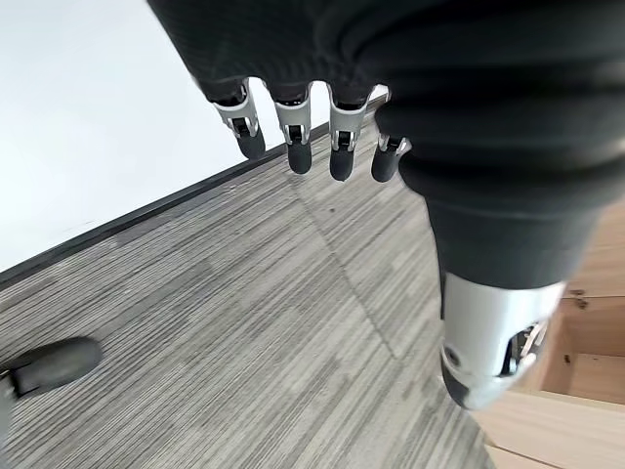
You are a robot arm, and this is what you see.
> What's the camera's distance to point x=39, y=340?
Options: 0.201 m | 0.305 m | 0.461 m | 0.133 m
0.461 m
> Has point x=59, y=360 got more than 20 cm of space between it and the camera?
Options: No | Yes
Yes
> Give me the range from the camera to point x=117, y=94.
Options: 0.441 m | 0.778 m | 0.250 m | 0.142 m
0.441 m
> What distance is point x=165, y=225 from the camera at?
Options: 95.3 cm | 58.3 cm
58.3 cm
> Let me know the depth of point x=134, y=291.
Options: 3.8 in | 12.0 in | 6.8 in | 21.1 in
21.1 in
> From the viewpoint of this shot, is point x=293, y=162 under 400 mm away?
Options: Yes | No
Yes
